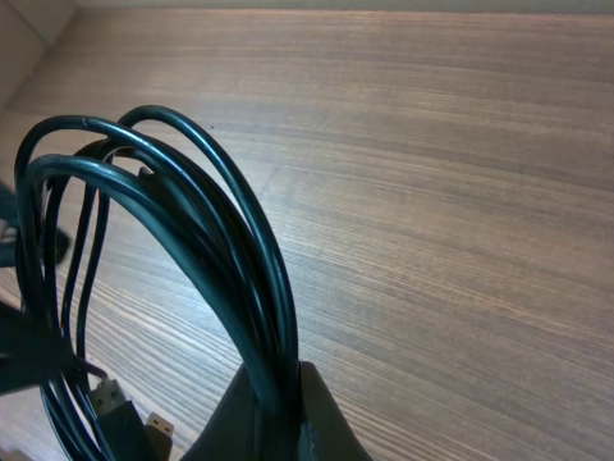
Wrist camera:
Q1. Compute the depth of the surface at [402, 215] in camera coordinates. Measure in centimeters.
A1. 46.4

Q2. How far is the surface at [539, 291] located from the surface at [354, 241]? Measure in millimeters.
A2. 182

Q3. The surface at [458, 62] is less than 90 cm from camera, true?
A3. Yes.

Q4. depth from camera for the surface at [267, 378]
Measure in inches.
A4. 3.4

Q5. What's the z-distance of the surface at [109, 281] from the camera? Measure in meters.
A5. 0.531

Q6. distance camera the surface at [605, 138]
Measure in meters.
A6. 0.441

